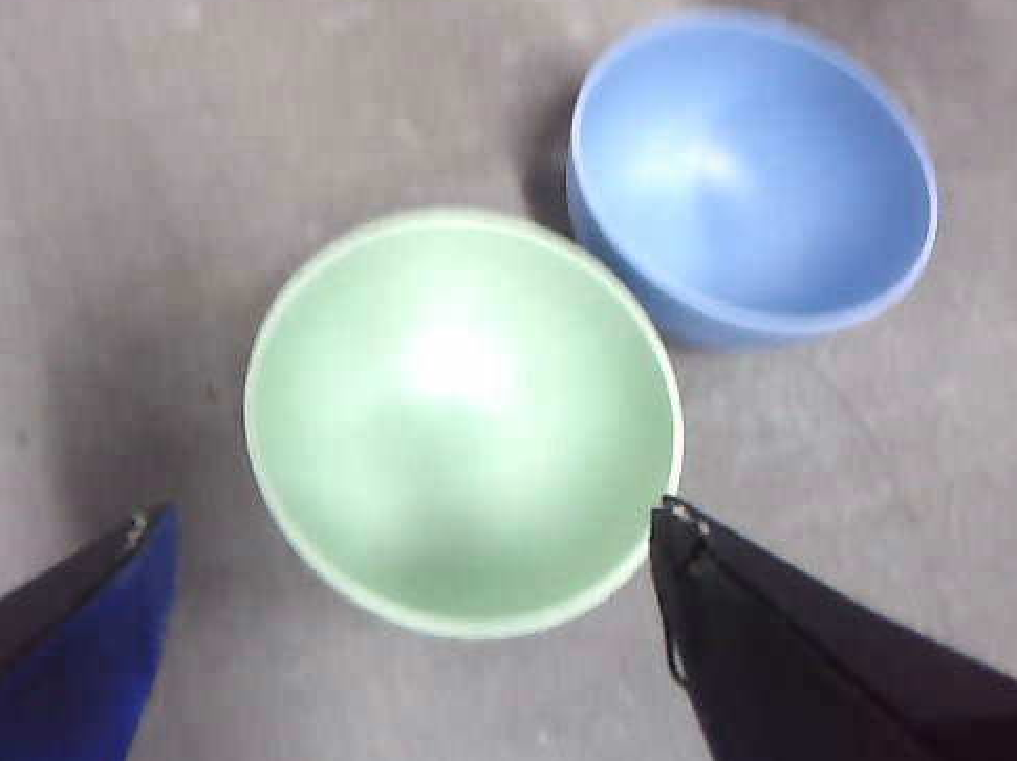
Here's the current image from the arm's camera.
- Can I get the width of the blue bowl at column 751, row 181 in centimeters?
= 15.3
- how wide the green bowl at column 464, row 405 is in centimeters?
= 14.9
